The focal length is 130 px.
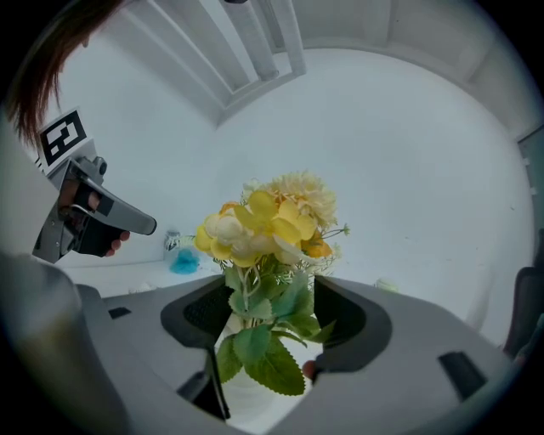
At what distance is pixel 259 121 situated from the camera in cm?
59.4

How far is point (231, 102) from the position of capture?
70.4cm

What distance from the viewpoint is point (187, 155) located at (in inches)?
22.37

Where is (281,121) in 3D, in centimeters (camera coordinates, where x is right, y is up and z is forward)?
(5.1, 46.5, 55.2)

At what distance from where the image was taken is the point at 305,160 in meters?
0.491

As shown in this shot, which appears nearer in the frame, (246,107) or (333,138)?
(333,138)

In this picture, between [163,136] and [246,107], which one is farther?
[246,107]

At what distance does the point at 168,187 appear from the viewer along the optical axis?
1.665 ft

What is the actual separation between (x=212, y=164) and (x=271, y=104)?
0.482m

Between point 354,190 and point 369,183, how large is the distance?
6.8 centimetres

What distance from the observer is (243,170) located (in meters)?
0.583

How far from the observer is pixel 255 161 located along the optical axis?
56.7cm

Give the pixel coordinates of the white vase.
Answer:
(243,392)

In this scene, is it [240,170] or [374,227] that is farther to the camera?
[240,170]

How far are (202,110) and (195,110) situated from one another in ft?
0.166

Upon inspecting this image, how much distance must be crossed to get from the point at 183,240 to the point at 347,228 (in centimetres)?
73.2

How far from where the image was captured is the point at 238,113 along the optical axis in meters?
0.659

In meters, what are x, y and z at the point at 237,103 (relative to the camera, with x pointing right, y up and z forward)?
(-0.227, 0.747, 0.682)
